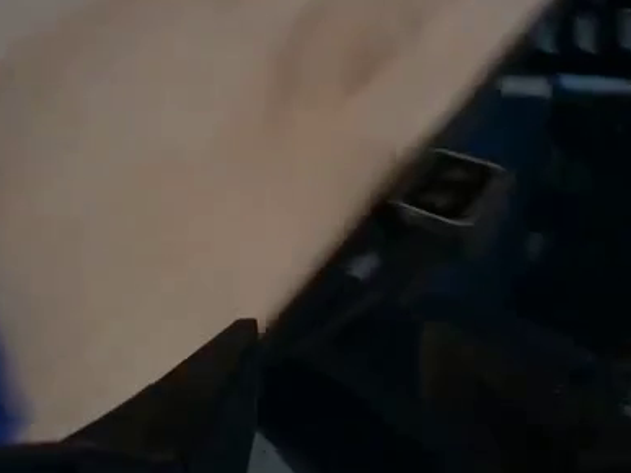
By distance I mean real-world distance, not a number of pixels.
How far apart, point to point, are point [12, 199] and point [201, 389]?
4.5 inches
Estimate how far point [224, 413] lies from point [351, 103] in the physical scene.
7.9 inches
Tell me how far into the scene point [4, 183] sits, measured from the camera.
5.9 inches
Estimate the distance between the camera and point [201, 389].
2.8 inches
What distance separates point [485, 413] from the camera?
3.0 inches
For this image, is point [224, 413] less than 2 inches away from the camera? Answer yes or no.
no
